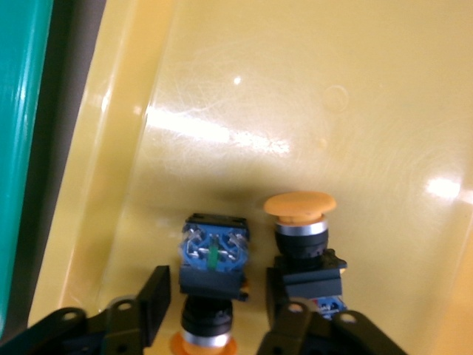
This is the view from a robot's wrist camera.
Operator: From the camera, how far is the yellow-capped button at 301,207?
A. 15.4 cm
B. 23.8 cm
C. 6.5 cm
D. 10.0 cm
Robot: A
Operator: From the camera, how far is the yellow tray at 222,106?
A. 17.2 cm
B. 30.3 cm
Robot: A
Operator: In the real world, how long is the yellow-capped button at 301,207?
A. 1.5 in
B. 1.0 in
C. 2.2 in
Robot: A
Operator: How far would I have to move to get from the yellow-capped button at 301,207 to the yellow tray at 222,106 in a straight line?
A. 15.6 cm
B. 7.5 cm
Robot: B
